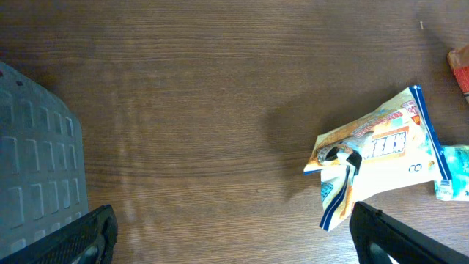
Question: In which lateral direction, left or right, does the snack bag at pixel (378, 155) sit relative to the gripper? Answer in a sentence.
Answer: Measured against the claw, the snack bag at pixel (378, 155) lies right.

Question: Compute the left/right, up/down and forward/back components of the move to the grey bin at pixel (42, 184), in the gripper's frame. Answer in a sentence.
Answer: The gripper should go 6.9 in left, 2.5 in down and 3.9 in forward.

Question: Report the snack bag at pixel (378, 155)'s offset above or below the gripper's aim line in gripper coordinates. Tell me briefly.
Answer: Go 3.3 in down.

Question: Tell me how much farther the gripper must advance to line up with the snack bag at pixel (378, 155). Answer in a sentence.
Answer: Counting only the direction the gripper points, the snack bag at pixel (378, 155) is ahead of the jaw tips by 7.3 in.

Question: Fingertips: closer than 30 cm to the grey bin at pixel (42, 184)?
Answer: yes

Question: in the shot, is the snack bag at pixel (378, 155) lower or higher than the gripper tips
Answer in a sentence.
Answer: The snack bag at pixel (378, 155) is higher in the shot.

